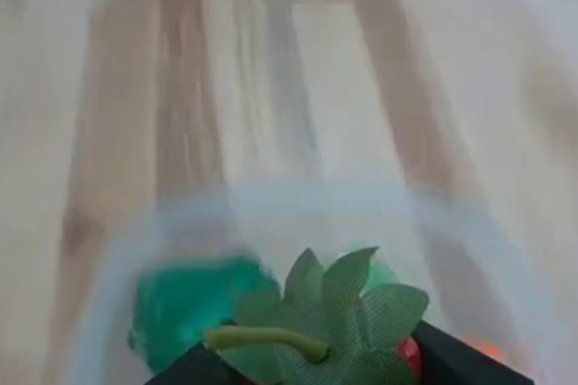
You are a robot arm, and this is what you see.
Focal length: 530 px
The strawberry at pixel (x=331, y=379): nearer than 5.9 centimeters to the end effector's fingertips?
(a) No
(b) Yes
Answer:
(b) Yes
